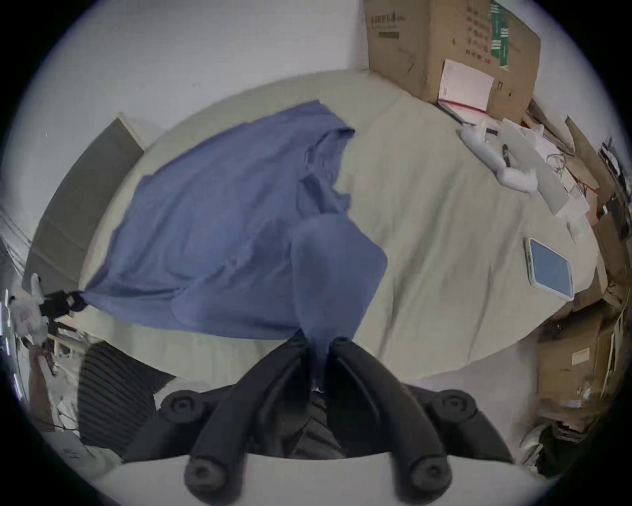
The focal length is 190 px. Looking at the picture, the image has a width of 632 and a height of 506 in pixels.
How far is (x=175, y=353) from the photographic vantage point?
0.600 ft

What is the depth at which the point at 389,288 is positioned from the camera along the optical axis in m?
0.176

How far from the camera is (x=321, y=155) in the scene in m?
0.278

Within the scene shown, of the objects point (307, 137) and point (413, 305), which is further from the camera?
point (307, 137)

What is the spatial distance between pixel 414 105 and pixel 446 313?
518 millimetres

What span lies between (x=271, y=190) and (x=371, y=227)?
0.487 feet

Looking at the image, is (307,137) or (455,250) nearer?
(455,250)

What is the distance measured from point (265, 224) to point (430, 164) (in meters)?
0.269

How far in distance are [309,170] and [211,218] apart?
0.541 feet

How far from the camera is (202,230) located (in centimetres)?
24.7

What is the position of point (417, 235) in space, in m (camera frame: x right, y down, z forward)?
(0.117, -0.021, 0.195)

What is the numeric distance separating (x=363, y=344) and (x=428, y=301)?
0.255ft

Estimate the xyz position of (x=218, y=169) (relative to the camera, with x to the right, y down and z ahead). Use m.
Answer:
(-0.193, -0.165, 0.314)

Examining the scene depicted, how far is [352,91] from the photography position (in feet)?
1.418

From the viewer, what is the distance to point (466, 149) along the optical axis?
0.253 meters

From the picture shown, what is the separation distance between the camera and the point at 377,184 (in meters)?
0.237

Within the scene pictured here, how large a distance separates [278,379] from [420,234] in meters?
0.203

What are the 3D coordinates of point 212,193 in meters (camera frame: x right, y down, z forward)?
(-0.180, -0.104, 0.282)

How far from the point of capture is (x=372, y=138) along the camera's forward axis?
0.288 meters

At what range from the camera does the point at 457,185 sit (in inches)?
8.59

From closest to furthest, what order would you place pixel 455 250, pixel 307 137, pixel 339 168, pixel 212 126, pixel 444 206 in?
pixel 455 250 → pixel 444 206 → pixel 339 168 → pixel 307 137 → pixel 212 126

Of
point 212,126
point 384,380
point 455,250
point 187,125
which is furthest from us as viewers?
point 187,125

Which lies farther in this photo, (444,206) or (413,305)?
(444,206)
